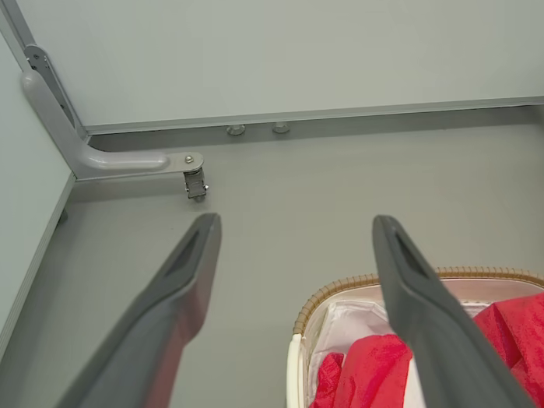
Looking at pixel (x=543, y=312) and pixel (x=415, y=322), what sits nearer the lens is pixel (x=415, y=322).
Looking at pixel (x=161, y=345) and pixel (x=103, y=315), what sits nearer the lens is pixel (x=161, y=345).
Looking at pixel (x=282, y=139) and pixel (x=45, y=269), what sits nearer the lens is pixel (x=45, y=269).
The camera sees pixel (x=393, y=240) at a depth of 9.5 cm.
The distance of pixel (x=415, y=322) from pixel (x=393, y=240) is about 2.2 cm.
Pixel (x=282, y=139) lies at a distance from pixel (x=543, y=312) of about 56.8 cm.
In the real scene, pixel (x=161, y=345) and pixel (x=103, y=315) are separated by 54.2 cm, point to point.
